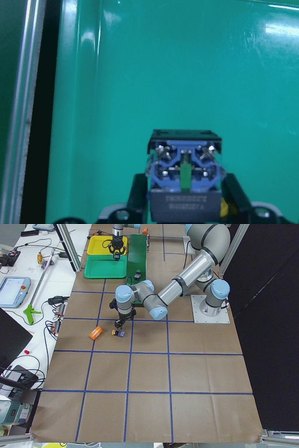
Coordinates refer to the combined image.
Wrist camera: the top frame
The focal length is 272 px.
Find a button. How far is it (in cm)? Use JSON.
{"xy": [184, 179], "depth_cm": 13.2}
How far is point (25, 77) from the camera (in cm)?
14.2
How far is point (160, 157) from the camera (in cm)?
13.7
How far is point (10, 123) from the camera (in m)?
0.136
